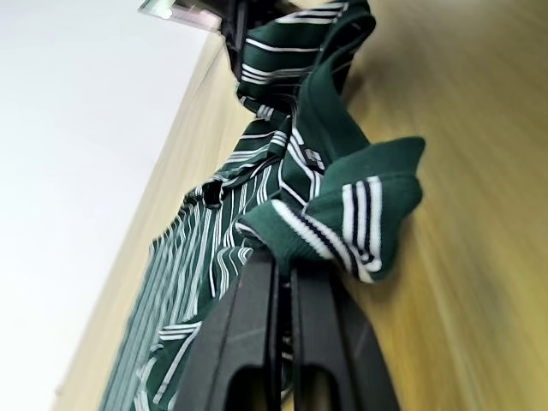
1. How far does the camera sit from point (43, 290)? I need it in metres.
0.577 metres
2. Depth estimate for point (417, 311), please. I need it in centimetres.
9.9 centimetres
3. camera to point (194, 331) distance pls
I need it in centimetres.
18.0 centimetres
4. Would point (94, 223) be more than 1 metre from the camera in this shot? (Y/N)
N
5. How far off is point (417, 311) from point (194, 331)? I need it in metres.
0.144 metres
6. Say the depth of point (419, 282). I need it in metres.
0.102 metres
